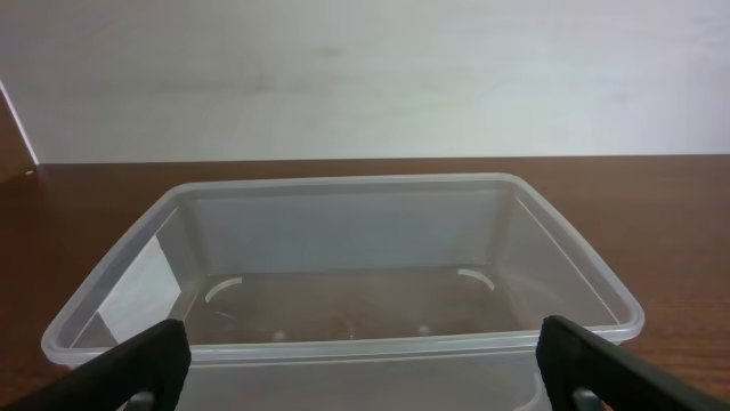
Q1. 30 cm forward along the gripper axis — would that still leave it short of the container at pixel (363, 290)?
A1. No.

